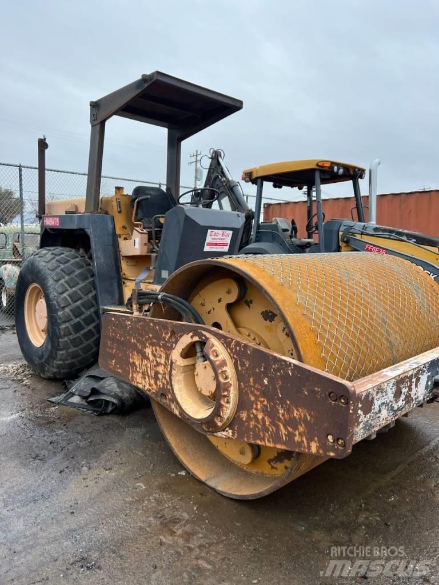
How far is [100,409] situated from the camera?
3352 mm

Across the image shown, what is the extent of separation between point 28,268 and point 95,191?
927mm

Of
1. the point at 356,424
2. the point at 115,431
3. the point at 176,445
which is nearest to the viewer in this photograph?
the point at 356,424

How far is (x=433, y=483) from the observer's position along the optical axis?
8.12 ft

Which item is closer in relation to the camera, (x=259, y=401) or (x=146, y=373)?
(x=259, y=401)

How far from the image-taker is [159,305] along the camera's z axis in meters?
2.54

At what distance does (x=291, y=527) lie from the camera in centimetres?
208

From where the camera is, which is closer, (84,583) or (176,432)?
(84,583)

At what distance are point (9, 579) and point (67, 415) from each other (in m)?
1.63

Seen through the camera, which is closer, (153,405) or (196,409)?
(196,409)

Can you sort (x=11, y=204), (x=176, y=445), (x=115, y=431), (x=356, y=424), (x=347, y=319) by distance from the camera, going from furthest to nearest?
(x=11, y=204) > (x=115, y=431) > (x=176, y=445) > (x=347, y=319) > (x=356, y=424)

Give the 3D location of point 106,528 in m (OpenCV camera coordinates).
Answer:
(-0.53, 1.09, 2.09)

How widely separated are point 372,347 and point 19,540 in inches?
71.4

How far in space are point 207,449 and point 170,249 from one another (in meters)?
1.49

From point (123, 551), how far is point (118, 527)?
0.58 ft

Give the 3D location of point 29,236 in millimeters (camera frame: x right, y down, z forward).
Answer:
(-3486, -1022, 8266)

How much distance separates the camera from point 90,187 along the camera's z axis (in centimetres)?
391

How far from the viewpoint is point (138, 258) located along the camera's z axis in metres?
3.95

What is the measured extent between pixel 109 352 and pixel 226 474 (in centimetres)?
92

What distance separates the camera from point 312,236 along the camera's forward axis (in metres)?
6.38

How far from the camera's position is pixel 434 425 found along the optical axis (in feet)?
10.7

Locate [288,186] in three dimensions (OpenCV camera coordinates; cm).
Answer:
(99, -152, 645)

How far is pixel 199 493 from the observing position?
7.75ft
